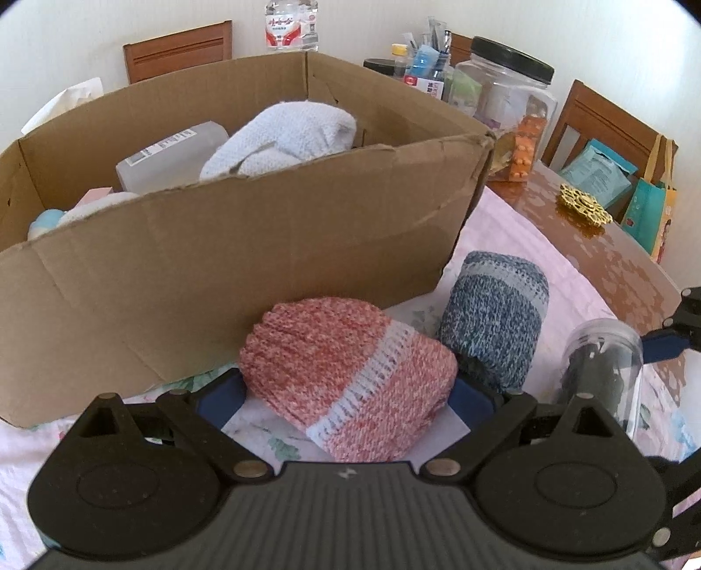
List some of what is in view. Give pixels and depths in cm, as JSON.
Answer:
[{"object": "blue knitted roll", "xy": [495, 324], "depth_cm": 14.1}, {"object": "pink knitted roll", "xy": [345, 376], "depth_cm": 12.2}, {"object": "white cloth", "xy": [285, 136], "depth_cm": 11.9}, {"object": "grey case", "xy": [171, 153], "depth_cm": 18.6}, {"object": "cardboard box", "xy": [218, 262], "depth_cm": 10.1}]

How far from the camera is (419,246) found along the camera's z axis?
15.2 cm

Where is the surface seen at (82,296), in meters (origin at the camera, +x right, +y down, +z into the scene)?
(-0.086, 0.000, 0.080)

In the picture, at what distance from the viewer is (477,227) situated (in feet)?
0.82

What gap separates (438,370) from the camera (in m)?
0.12

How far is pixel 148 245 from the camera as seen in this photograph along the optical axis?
0.269ft

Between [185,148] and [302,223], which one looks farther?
[185,148]

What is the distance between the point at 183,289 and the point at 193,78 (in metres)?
0.22

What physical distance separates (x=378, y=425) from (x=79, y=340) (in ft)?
0.39

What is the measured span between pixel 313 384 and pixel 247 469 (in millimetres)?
65

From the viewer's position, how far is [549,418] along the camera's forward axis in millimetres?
79

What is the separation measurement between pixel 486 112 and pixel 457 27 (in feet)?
3.88

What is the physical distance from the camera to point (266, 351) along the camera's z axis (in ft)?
0.41

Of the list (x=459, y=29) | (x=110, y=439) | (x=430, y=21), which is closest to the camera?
(x=110, y=439)

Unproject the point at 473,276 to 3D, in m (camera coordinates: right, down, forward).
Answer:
(0.065, -0.010, 0.159)

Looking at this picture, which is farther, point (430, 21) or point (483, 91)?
point (430, 21)

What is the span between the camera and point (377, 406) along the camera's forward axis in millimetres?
118

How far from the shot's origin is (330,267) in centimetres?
13.1
